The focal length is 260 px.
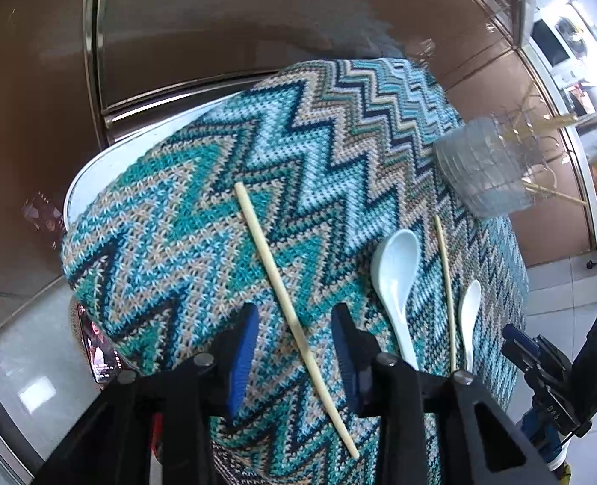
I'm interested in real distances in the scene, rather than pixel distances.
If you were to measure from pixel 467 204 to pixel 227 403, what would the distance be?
13.63 inches

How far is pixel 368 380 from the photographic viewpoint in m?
0.07

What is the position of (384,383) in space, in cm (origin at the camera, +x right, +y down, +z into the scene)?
(2.8, 4.5, 7.3)

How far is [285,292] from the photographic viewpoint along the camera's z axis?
0.450 ft

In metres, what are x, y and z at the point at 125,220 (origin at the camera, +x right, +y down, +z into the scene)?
(-0.081, -0.010, 0.104)

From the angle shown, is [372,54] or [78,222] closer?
[78,222]

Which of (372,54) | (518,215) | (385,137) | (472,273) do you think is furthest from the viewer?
(518,215)

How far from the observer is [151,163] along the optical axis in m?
0.11

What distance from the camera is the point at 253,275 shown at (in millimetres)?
134

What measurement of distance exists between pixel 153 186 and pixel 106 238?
0.04 metres

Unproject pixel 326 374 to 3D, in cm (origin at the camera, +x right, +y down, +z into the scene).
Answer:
(1.7, 7.8, 14.2)

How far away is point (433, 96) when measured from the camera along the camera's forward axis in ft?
1.17

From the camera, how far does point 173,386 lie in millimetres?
62

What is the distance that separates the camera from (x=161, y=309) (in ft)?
0.35

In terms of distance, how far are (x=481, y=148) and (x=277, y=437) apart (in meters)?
0.32

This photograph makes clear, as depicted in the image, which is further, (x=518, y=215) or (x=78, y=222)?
(x=518, y=215)

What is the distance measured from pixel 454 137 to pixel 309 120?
0.20 m

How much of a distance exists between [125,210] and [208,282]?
0.178 feet

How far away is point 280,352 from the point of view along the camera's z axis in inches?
5.21

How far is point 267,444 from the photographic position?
0.373 ft

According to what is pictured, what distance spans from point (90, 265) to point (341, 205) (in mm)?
155

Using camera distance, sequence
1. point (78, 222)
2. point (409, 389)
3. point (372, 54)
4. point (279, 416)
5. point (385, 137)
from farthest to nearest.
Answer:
point (372, 54) → point (385, 137) → point (279, 416) → point (78, 222) → point (409, 389)

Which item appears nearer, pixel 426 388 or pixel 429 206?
pixel 426 388
